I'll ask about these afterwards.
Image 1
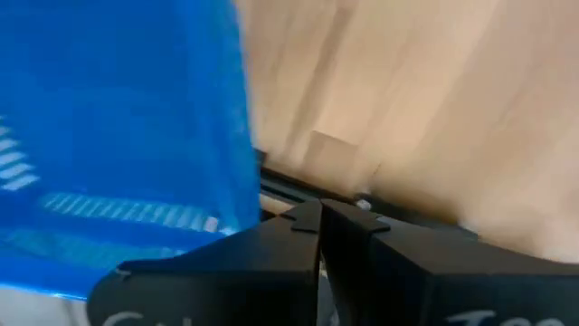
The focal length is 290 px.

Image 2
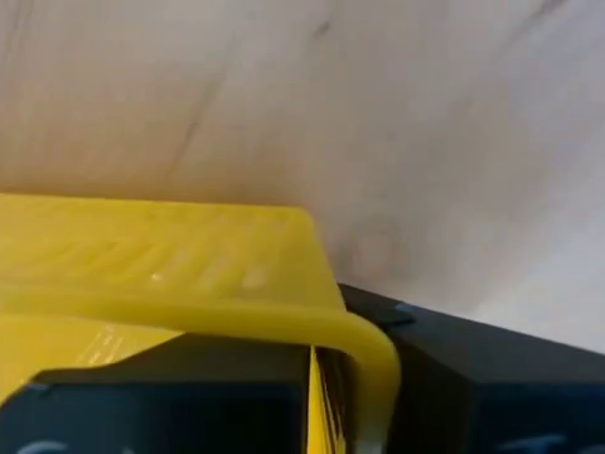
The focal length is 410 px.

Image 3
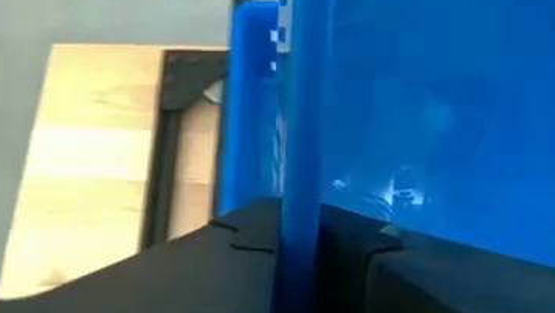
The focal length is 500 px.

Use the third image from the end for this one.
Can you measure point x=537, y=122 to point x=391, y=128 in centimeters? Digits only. 11.3
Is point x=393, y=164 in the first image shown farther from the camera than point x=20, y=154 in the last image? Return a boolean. False
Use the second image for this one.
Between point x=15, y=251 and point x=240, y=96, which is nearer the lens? point x=15, y=251
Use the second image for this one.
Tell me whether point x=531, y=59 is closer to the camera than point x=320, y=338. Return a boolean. False
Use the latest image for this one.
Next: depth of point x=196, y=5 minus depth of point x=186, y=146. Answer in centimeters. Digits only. 96.2
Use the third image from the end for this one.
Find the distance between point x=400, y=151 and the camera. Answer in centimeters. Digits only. 26.8
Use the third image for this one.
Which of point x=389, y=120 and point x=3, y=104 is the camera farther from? point x=3, y=104
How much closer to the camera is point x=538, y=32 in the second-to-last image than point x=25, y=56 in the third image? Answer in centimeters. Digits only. 123.9
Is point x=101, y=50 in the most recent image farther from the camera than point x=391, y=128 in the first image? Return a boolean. True
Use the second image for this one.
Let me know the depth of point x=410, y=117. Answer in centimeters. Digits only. 10.8
